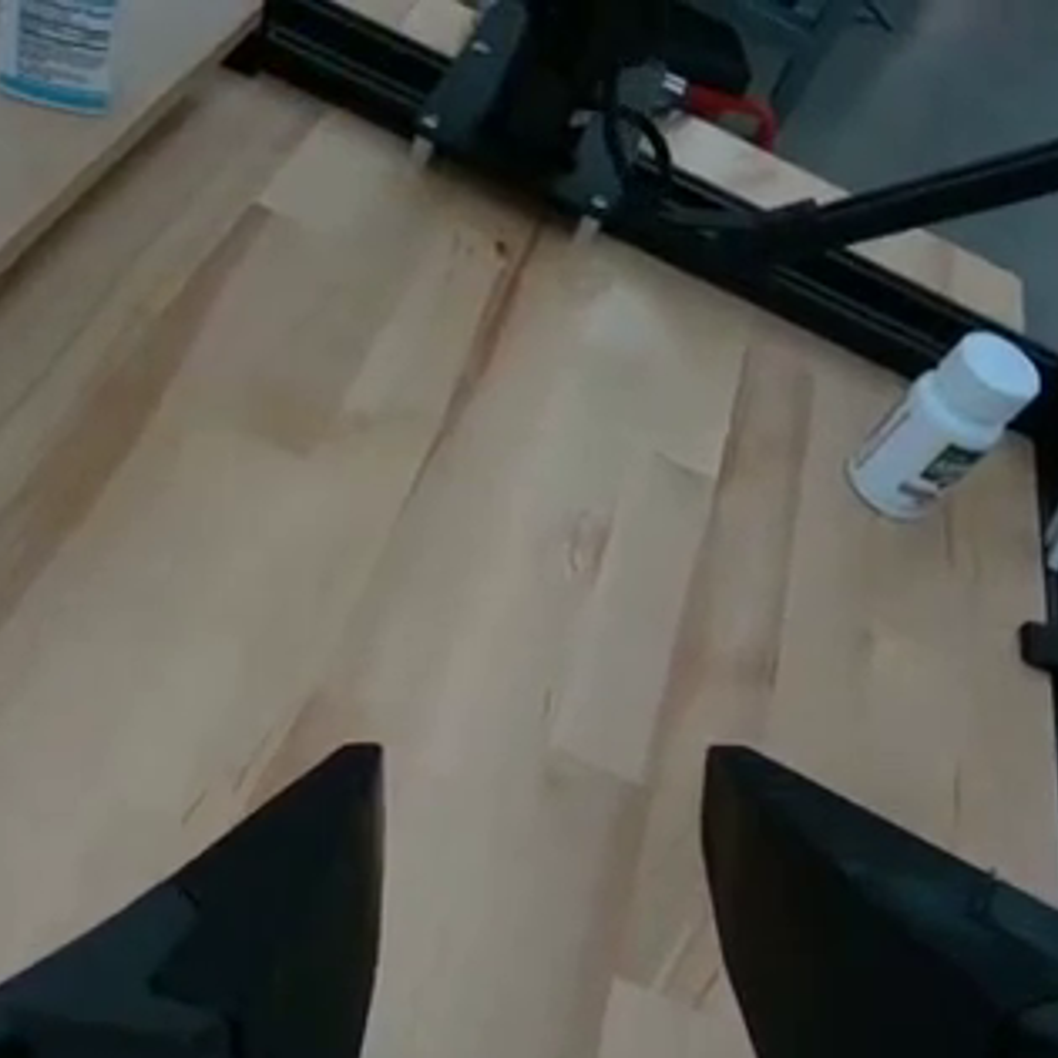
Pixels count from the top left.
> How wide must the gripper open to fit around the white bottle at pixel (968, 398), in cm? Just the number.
4.8
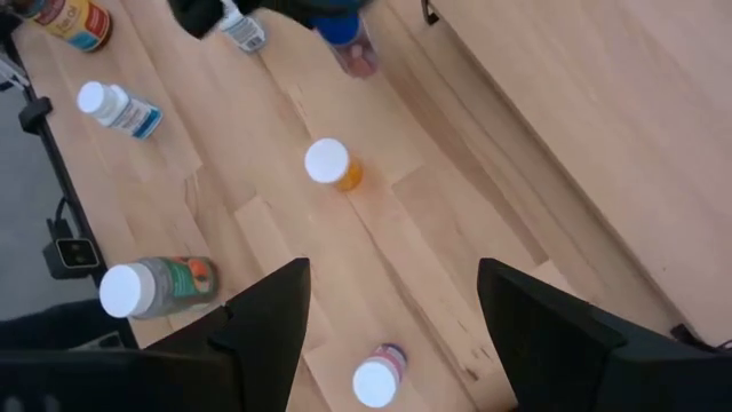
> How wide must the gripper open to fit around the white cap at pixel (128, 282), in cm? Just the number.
5.4
